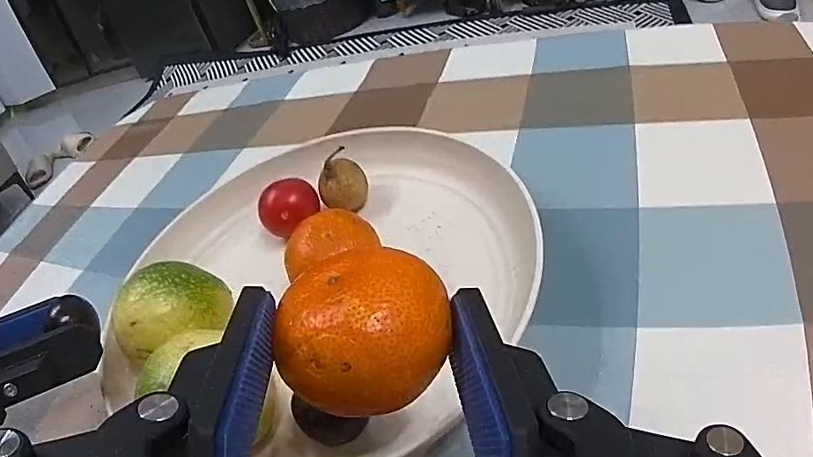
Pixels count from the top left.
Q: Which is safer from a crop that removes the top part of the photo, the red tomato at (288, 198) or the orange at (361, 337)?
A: the orange
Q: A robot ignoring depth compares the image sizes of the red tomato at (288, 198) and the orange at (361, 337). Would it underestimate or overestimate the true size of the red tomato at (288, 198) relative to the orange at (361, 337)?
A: underestimate
